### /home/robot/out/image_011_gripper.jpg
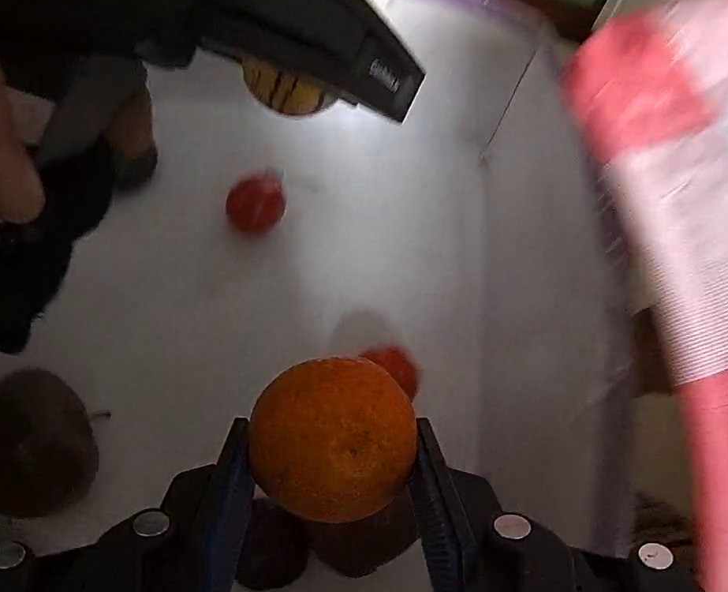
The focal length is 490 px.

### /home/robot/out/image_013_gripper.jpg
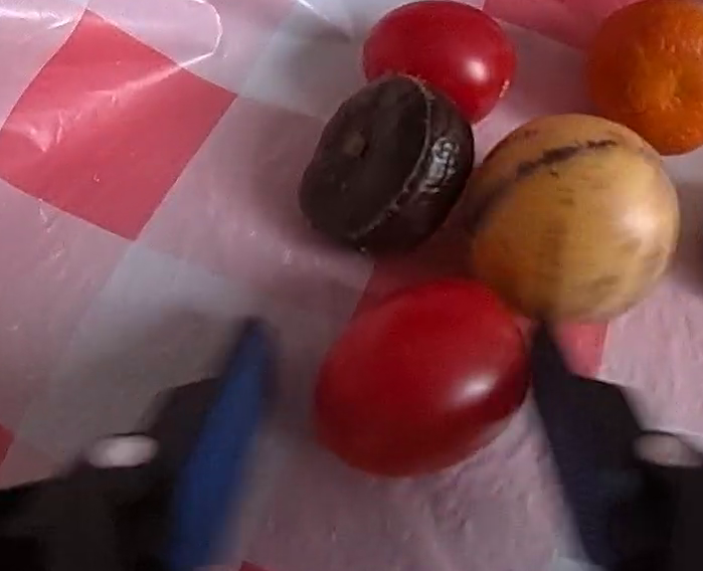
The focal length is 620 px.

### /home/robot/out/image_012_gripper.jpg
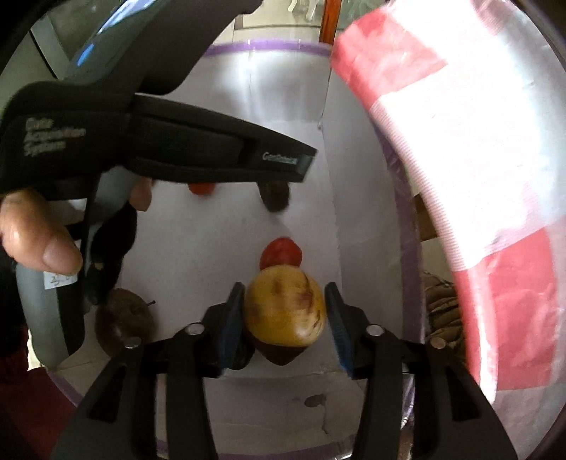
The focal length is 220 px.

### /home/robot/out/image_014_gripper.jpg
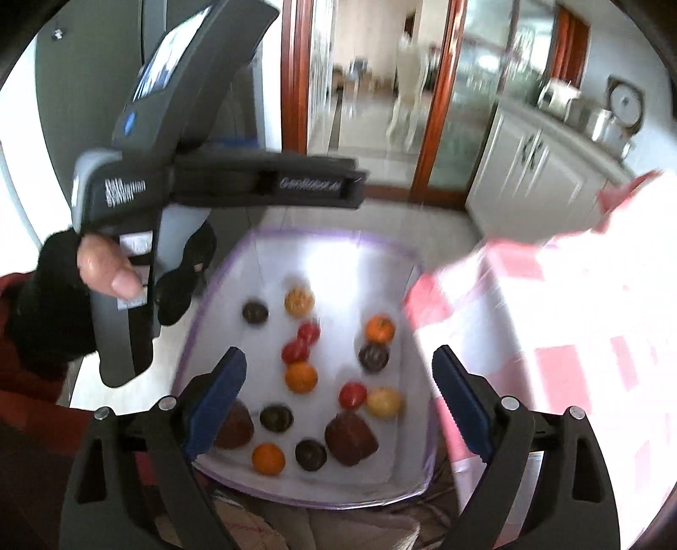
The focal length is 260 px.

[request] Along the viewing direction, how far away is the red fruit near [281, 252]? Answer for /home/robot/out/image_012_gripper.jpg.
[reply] 17.8 cm
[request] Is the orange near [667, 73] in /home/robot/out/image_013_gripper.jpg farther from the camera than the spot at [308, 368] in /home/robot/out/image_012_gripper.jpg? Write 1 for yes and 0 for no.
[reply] 0
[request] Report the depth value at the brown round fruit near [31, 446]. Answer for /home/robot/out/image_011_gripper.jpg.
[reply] 16.2 cm
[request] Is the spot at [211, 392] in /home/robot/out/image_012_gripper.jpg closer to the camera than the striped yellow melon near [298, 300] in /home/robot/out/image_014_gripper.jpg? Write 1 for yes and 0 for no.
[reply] 1
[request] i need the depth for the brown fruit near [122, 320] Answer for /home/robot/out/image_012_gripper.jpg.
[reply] 13.6 cm
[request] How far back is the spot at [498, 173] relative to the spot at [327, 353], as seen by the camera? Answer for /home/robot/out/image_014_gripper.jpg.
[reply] 63.4 cm
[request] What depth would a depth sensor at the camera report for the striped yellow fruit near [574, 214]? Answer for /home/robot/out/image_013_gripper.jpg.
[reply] 10.6 cm
